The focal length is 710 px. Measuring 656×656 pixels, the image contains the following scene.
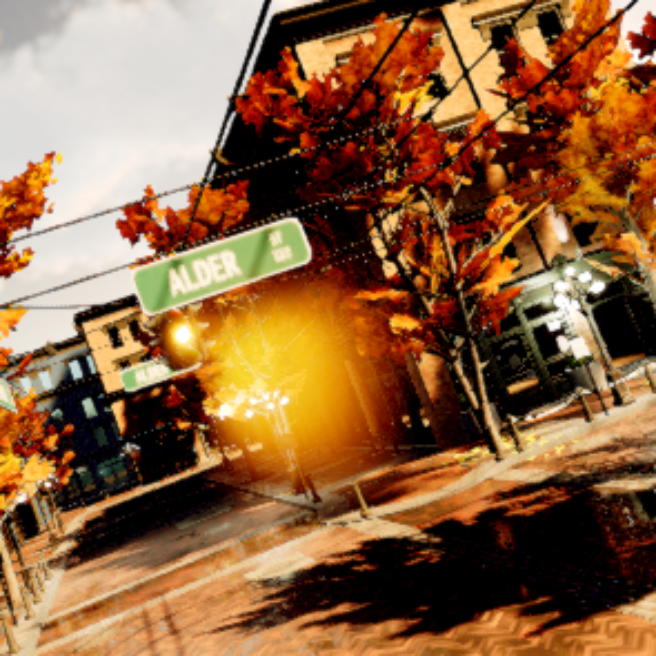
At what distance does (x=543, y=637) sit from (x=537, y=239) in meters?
17.1

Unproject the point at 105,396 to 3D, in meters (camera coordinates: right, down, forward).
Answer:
(-18.20, 5.58, 55.40)

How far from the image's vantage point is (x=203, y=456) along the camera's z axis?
52.0m

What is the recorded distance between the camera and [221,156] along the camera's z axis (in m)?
31.6

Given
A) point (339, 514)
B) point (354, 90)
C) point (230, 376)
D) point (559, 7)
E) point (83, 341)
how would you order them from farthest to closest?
point (83, 341) > point (559, 7) > point (230, 376) > point (339, 514) > point (354, 90)

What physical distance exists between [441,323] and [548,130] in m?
8.78

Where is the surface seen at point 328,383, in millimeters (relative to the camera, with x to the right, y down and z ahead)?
(-209, 2461, 31496)

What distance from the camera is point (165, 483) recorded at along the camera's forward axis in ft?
163

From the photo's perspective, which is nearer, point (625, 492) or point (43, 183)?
point (625, 492)

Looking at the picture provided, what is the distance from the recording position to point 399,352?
18799 mm

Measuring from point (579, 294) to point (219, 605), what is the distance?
38.8 feet

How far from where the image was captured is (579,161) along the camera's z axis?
19355 mm

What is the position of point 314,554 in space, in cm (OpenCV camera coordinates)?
(-37, 478, 1495)

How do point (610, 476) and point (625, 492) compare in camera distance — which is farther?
point (610, 476)

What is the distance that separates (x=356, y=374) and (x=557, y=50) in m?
12.1

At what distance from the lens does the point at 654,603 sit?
316 inches

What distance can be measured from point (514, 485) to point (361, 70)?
380 inches

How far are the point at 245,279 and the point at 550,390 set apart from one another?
58.8 ft

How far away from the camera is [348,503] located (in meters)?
18.8

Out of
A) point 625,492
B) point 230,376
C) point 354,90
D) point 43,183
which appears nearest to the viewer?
point 625,492

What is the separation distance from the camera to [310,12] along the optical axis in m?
22.3

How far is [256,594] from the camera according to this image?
13.4 m

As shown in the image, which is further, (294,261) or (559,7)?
(559,7)
